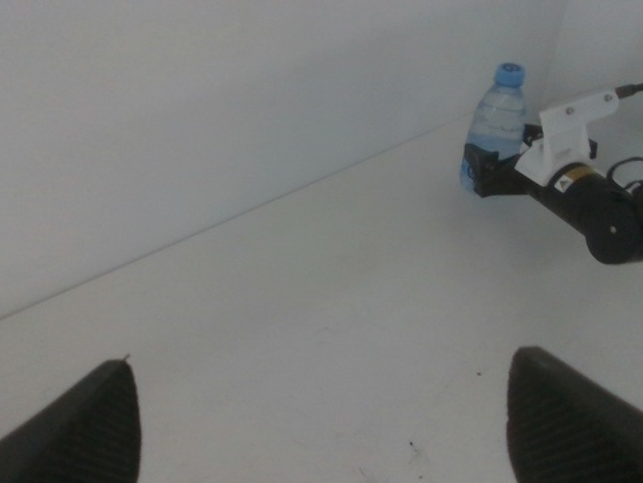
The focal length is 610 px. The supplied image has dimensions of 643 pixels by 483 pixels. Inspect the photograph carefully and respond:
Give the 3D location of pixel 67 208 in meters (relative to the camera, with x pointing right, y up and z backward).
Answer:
(-0.265, 0.034, -0.627)

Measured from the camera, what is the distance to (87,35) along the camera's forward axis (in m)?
0.53

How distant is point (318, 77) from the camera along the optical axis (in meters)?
0.72

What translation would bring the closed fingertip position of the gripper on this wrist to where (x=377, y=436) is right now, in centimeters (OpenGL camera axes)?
(4.8, -14.1, -41.9)

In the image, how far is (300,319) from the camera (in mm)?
640

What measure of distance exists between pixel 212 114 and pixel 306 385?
12.15 inches

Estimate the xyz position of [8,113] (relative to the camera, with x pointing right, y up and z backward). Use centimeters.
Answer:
(-27.7, 11.4, -53.3)

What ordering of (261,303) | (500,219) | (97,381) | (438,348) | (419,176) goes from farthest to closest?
(419,176), (500,219), (261,303), (438,348), (97,381)

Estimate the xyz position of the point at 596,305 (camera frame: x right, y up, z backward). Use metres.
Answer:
(0.282, -0.065, -0.633)

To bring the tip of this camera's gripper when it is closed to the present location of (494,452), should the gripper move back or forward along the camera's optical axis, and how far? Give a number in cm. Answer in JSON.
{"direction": "forward", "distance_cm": 40.3}

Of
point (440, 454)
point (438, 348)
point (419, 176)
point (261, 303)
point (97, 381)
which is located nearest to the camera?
point (97, 381)

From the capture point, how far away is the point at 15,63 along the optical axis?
1.680 ft

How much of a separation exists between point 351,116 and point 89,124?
0.34m

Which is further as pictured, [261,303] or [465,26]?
[465,26]

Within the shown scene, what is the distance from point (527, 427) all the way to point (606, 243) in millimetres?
517

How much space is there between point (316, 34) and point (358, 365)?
14.44 inches

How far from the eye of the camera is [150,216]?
69.7cm

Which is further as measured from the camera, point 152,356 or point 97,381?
point 152,356

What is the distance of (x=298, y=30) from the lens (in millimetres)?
666

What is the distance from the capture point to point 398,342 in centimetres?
61.1

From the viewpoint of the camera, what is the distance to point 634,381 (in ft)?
1.87

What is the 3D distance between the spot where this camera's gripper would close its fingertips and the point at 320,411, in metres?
0.46

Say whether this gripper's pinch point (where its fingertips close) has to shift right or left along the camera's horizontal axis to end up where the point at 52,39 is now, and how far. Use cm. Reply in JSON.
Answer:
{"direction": "left", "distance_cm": 23.1}

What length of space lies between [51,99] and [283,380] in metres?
0.34

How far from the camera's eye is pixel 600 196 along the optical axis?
582mm

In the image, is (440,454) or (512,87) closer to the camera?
(440,454)

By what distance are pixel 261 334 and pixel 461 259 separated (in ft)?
0.79
